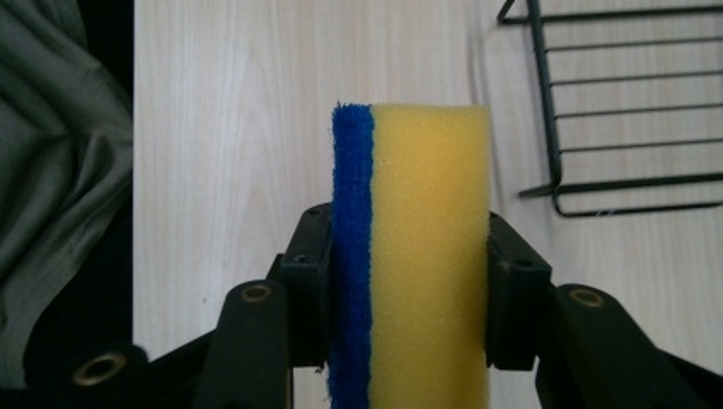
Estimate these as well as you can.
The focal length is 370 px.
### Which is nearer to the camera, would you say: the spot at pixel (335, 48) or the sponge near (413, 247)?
the sponge near (413, 247)

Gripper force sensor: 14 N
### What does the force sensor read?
The gripper force sensor reads 14 N.

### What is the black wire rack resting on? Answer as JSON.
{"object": "black wire rack", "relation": "on", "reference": "light wood-grain surface"}

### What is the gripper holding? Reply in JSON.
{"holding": "yellow and blue sponge"}

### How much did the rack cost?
Can't tell from the photo.

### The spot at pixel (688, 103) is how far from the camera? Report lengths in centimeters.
approximately 22.6 centimetres

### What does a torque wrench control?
How tightly a fastener is turned.

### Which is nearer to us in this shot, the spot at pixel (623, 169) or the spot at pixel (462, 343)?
the spot at pixel (462, 343)

